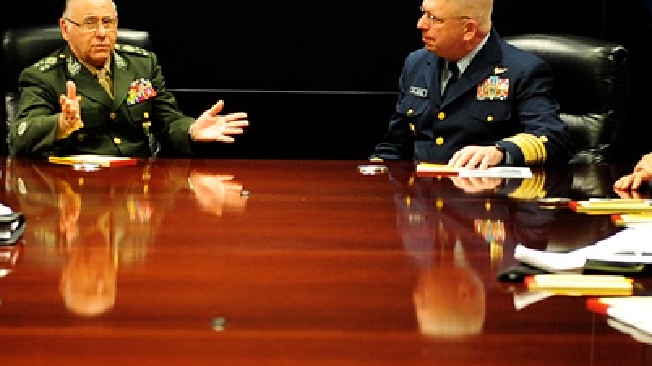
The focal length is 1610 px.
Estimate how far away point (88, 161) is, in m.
5.207
